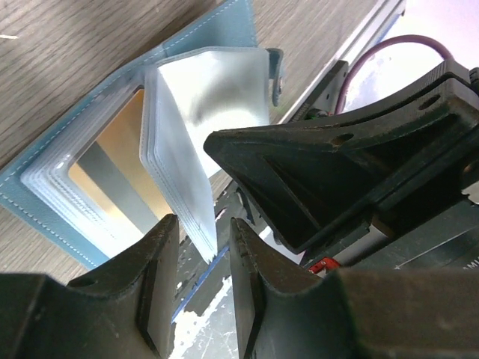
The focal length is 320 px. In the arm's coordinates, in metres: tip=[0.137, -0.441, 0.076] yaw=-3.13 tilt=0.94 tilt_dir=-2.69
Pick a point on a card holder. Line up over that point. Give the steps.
Card holder: pixel (74, 164)
Where the gripper would land: (198, 218)
Error right in the image: about -0.034 m
Error up in the image: about 0.029 m
Image right, in the arm's axes = (cos(yaw), sin(yaw)) = (cos(-3.13), sin(-3.13)) = (-1.000, -0.012)
Image up, in the arm's axes = (-sin(yaw), cos(yaw)) = (0.012, -1.000)
Move = error right * image right + error up * image up = -0.034 * (-1.000, -0.012) + 0.029 * (0.012, -1.000) = (0.034, -0.029) m
New position = tip + move = (0.137, -0.441) + (0.034, -0.029) = (0.171, -0.470) m
Distance to move = sqrt(0.034^2 + (-0.029)^2) = 0.045 m
Already lined up (within 0.02 m)? 0.045 >= 0.02, so no
